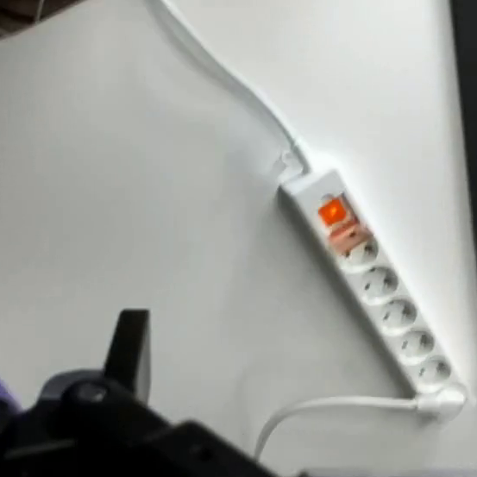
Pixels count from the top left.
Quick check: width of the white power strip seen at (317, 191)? ~5.1 cm
